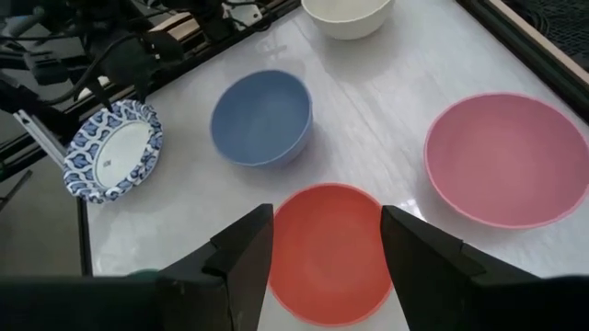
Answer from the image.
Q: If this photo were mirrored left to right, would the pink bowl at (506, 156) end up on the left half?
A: yes
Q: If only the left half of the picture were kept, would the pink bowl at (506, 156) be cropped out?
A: yes
